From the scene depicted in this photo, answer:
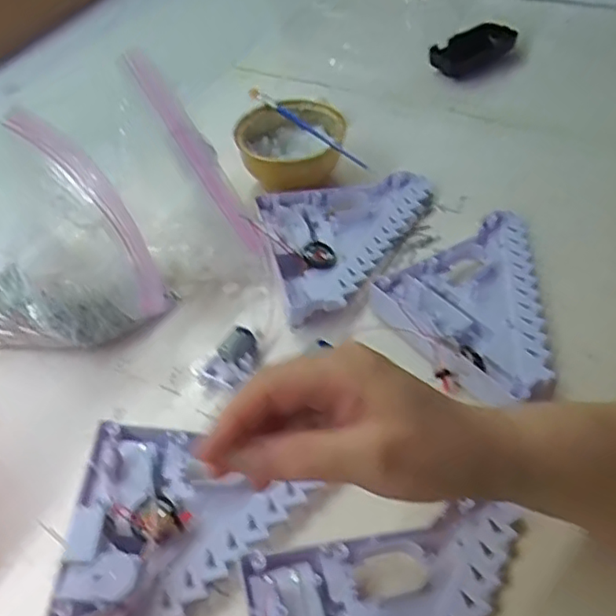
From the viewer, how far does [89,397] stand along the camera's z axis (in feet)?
1.43

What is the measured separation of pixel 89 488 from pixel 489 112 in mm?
523

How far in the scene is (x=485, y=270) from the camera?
1.547 ft

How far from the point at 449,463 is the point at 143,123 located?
0.36 metres

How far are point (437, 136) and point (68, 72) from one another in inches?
18.26

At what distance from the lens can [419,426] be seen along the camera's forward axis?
0.25m

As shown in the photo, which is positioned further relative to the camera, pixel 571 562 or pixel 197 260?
pixel 197 260

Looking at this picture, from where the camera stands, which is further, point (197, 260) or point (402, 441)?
point (197, 260)

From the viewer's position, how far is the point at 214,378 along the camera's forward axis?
0.42 meters

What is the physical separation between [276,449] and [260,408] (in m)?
0.02

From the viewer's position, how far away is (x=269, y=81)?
714mm

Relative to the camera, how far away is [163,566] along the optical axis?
0.33m

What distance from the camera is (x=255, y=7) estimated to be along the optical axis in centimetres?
79.8

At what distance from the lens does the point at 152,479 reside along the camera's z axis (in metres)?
0.36

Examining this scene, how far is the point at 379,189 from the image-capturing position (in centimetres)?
55.0

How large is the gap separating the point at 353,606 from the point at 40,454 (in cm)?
22.8

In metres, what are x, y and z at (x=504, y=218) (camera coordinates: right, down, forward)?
(0.164, -0.075, 0.510)

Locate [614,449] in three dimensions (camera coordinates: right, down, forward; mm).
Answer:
(138, 64, 276)

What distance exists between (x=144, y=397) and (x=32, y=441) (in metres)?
0.08

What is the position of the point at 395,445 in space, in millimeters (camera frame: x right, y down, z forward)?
(35, 55, 244)

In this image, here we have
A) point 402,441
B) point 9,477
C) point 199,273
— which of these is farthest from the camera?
point 199,273

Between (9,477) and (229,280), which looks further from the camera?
(229,280)

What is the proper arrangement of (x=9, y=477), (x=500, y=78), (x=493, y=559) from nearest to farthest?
(x=493, y=559), (x=9, y=477), (x=500, y=78)
